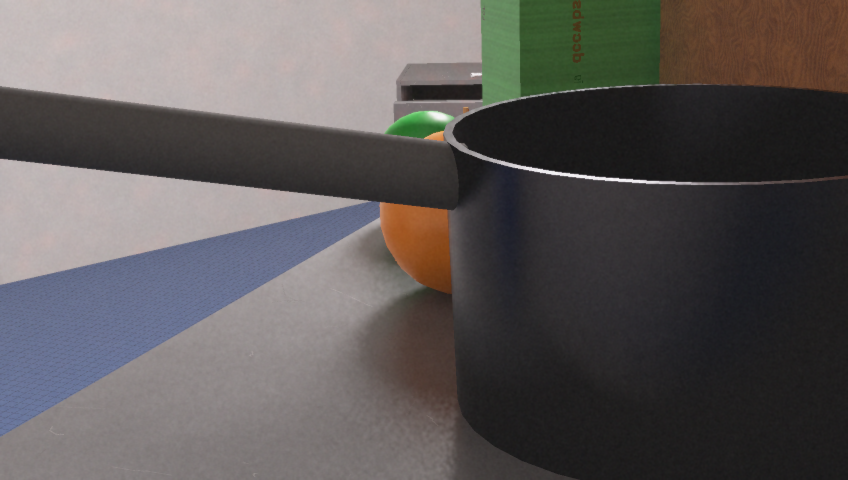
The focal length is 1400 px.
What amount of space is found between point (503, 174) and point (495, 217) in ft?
0.049

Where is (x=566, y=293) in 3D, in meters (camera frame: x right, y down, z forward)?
(0.042, 0.016, 0.412)

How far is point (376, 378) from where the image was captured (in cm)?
51.4

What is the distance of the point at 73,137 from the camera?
1.384 feet

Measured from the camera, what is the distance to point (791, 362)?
1.316 ft

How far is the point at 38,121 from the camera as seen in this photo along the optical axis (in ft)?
1.376

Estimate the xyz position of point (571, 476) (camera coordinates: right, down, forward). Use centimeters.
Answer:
(4.5, 7.2, 42.9)

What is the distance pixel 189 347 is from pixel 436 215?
0.112 meters

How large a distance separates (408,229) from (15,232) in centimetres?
318.2

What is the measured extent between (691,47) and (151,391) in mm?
344

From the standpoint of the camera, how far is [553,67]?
744mm

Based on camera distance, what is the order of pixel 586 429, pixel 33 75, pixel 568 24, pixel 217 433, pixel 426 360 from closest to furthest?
pixel 586 429
pixel 217 433
pixel 426 360
pixel 568 24
pixel 33 75

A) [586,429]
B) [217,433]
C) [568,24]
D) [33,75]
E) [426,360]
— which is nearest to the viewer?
[586,429]

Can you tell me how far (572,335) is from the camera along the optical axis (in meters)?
0.415

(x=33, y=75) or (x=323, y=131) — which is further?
(x=33, y=75)

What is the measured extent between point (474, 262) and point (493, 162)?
0.124 feet

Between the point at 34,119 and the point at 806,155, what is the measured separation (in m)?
0.285

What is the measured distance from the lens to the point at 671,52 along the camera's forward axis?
2.421ft

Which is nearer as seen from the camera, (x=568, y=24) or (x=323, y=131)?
(x=323, y=131)

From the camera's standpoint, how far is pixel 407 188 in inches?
17.49

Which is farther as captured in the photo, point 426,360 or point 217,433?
point 426,360

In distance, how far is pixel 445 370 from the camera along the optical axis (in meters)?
0.520

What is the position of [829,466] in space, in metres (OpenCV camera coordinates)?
(0.120, 0.067, 0.414)
